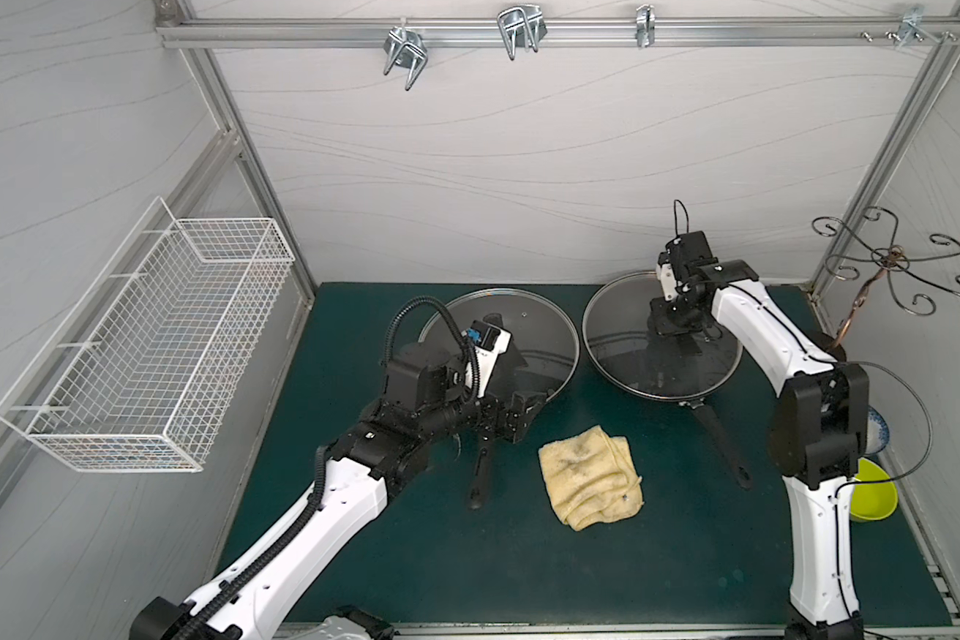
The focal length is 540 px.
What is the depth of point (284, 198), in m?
1.081
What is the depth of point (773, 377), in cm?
63.1
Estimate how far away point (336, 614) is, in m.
0.661
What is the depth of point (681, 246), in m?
0.822
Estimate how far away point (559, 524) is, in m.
0.879
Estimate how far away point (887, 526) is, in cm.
85.6
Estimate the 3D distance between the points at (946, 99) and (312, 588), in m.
1.172
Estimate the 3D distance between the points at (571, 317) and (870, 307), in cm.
52.2
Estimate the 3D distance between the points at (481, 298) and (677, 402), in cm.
44.0
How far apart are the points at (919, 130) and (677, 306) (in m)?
0.561
